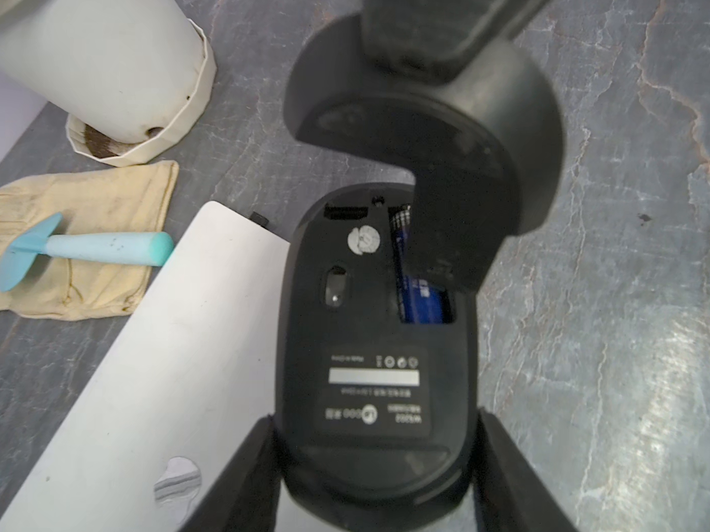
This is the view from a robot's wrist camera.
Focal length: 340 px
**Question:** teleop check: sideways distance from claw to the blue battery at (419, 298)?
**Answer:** Right by 1.4 cm

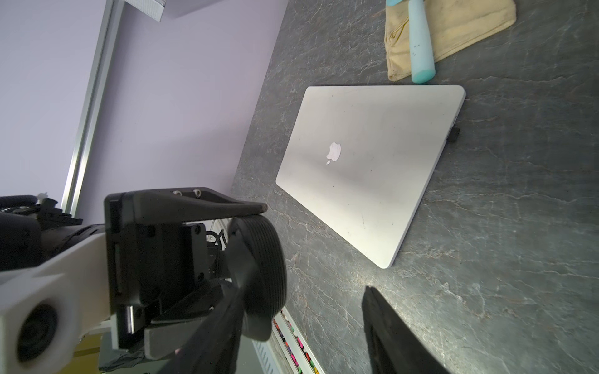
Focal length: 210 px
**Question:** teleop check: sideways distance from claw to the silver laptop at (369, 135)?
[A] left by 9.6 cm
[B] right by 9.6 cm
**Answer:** [B]

